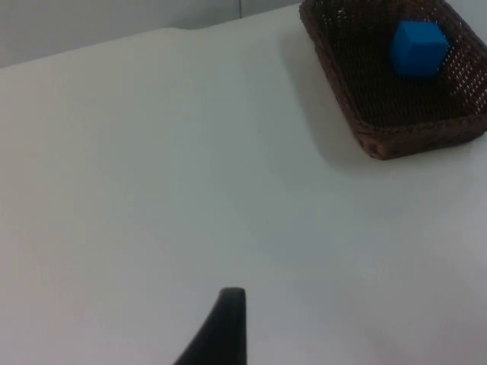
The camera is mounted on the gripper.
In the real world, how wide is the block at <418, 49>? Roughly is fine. It measures about 7 cm.
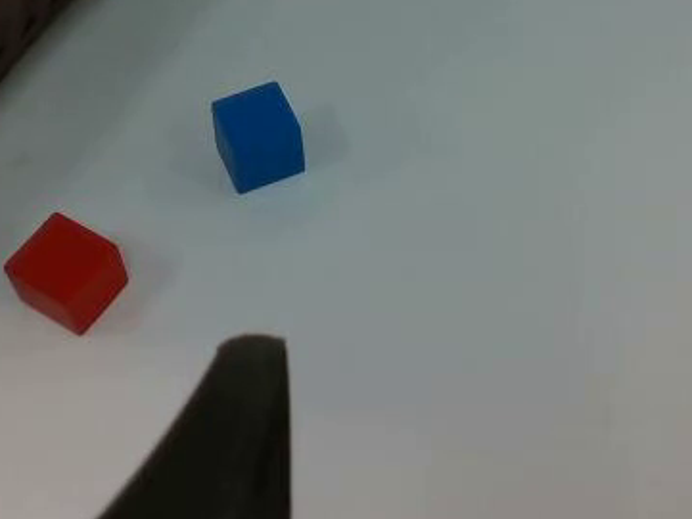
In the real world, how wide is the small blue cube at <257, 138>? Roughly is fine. It measures about 3 cm.
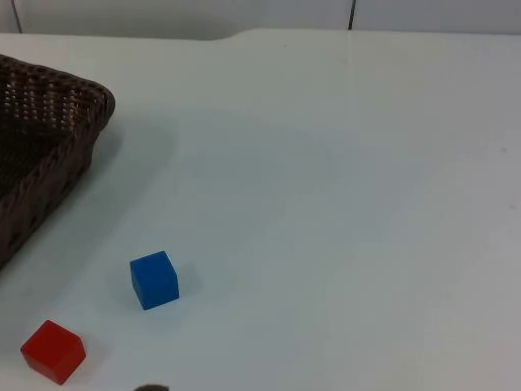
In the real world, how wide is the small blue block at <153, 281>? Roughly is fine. It measures about 4 cm.
